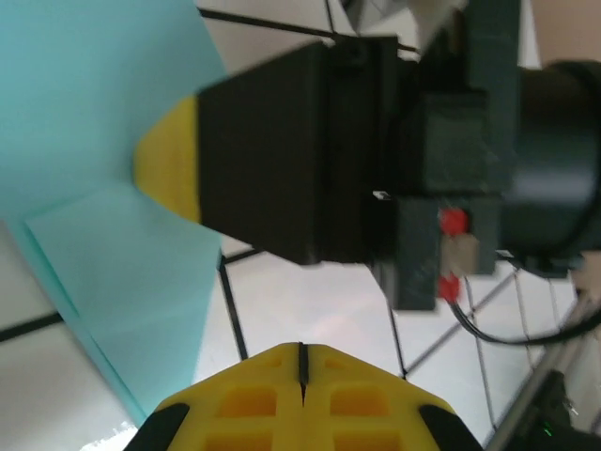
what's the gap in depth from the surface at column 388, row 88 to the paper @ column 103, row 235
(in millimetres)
23 mm.
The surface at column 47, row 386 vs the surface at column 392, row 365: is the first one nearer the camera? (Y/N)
Y.
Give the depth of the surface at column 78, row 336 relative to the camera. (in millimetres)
113 mm.
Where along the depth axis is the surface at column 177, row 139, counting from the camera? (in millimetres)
103 mm.
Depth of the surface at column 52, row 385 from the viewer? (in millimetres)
108 mm.
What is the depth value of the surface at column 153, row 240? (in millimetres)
131 mm.
